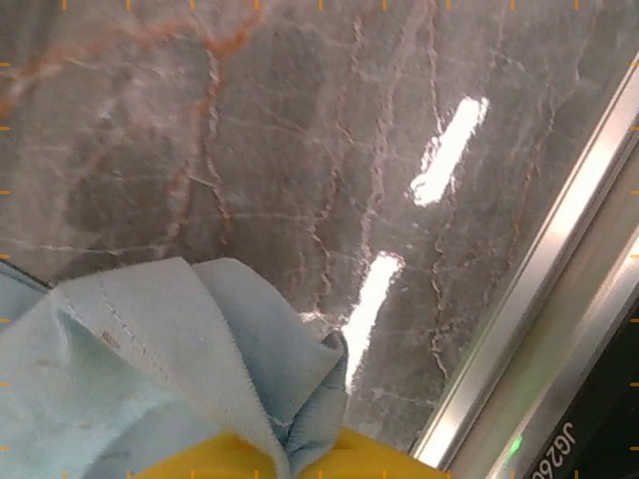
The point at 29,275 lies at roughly 4.5 in from the camera.
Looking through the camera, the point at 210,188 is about 4.4 in away.
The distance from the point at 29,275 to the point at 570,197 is 4.9 in.
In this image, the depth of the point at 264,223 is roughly 4.6 in.
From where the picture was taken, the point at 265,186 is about 4.5 in away.
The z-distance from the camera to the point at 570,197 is 4.9 in.
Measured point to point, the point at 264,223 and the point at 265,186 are 0.3 in apart.
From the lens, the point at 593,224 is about 5.0 in away.
